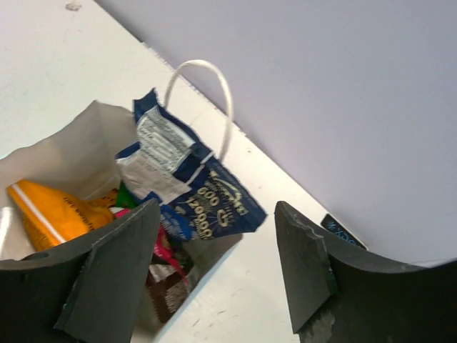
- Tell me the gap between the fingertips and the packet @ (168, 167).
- 4.1 in.
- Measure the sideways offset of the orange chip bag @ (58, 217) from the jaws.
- 6.1 in left.
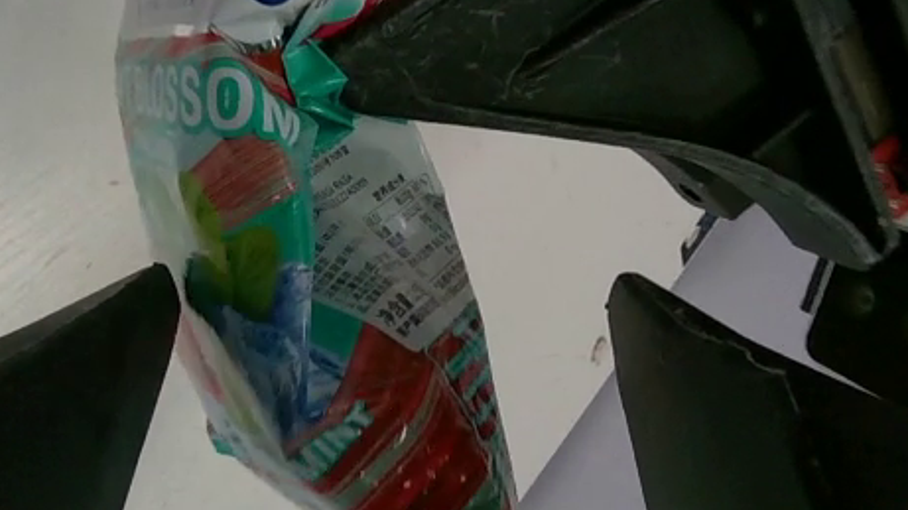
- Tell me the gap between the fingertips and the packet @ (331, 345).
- 1.1 in.
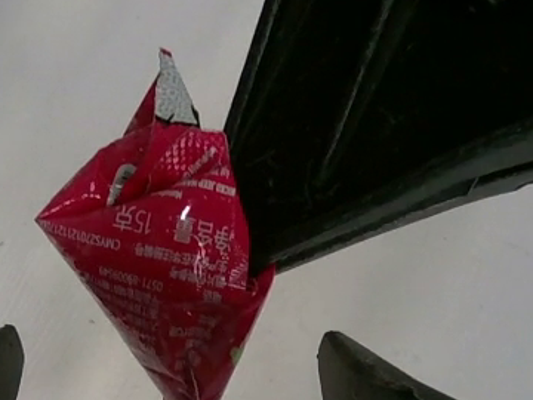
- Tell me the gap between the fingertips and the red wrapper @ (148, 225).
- 1.8 in.
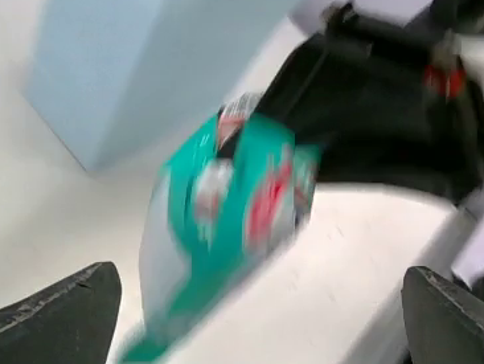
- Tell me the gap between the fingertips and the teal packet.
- 2.6 in.
